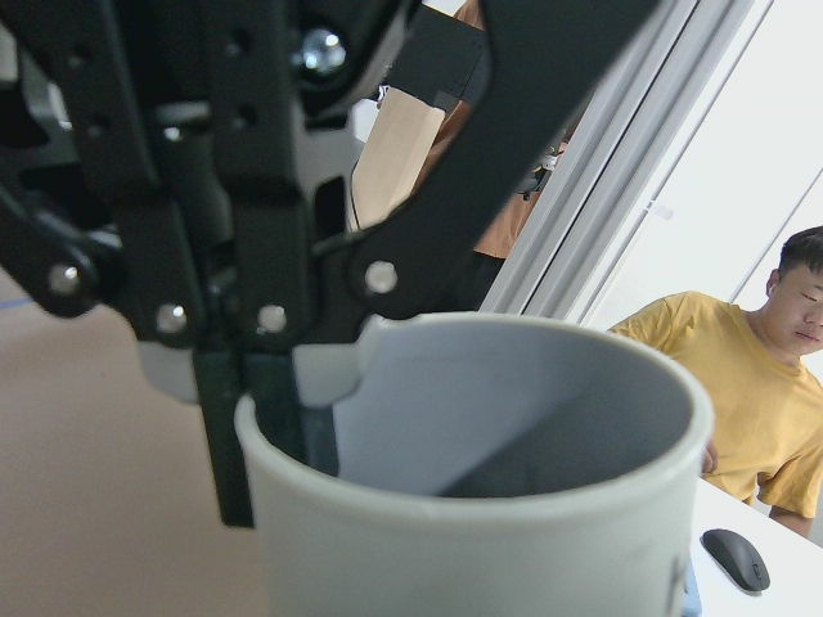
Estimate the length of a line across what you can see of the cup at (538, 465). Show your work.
Physical size ≈ 6.9 cm
Opposite edges: (247, 465), (698, 465)
Size in pixels = 698 − 247 = 451 px
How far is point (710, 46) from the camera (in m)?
0.39
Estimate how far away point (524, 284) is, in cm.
45.6
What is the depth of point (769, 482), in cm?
132.4
